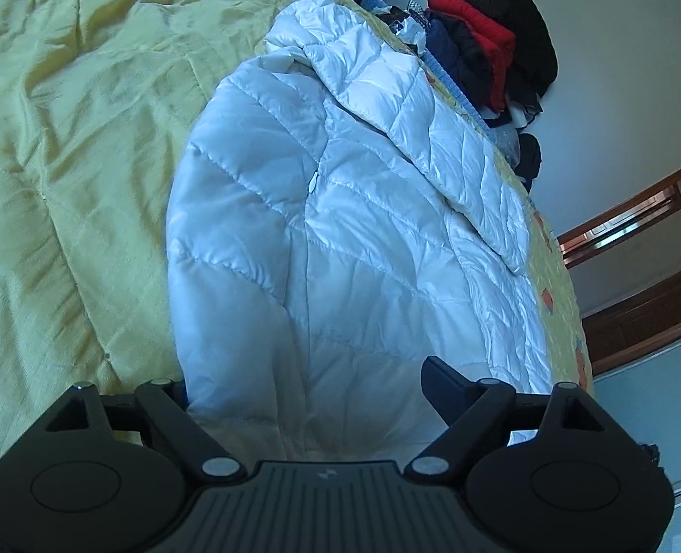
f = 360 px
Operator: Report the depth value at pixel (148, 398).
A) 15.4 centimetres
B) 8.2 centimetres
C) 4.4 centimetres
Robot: B
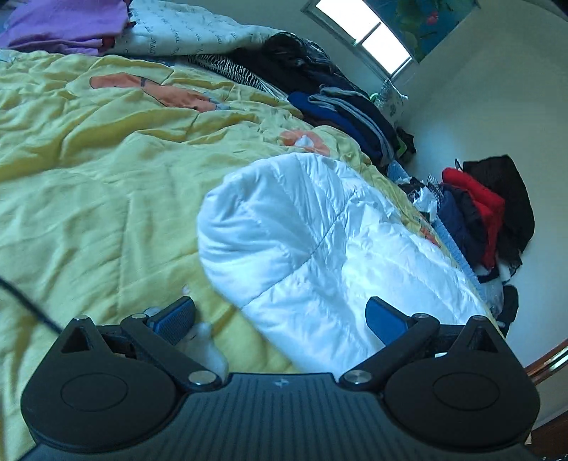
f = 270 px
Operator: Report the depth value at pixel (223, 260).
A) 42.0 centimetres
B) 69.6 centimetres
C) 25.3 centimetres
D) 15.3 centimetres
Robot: D
